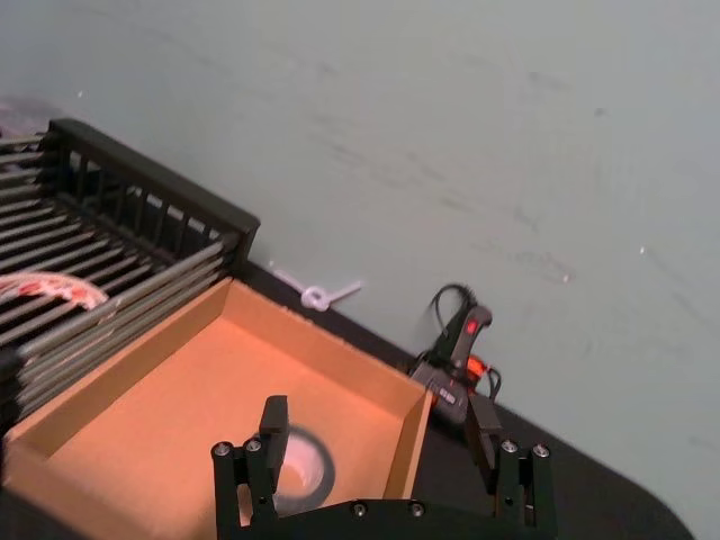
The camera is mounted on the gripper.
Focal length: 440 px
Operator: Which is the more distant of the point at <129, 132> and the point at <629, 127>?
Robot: I'd go with the point at <129, 132>.
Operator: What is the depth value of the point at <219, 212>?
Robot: The point at <219, 212> sits about 0.374 meters away.
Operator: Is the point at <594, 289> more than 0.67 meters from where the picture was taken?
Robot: no
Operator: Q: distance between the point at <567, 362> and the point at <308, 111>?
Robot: Somewhere around 0.342 meters.
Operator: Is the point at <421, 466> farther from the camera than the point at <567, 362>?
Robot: no
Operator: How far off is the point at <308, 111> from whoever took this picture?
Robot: Close to 0.415 meters.
